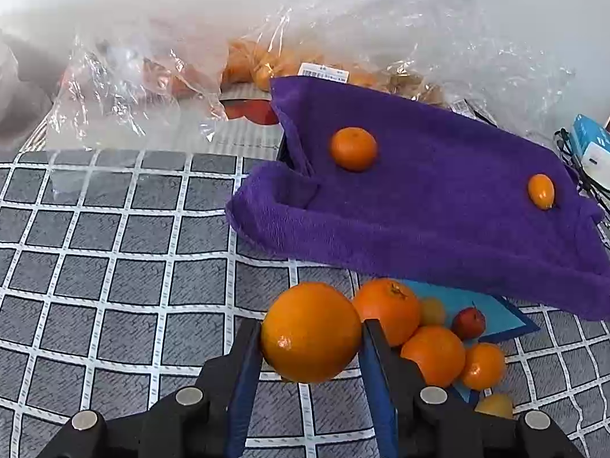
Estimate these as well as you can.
**Would swinging the camera right bring the purple towel near (x=445, y=211) closer to the middle of the image? Answer in JSON.**
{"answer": "yes"}

**Which of the tangerine near (x=435, y=347) or the orange near (x=310, y=331) does not have the other one to its right, from the camera's view? Answer in JSON.**
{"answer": "the tangerine"}

**If a depth map placed the tangerine near (x=435, y=347) at the distance where the orange near (x=310, y=331) really is, would the mapped distance for the tangerine near (x=435, y=347) be too high or too low? Answer in JSON.**
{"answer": "too low"}

**Is the right half of the image free of the part of the purple towel near (x=445, y=211)? Answer in JSON.**
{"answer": "no"}

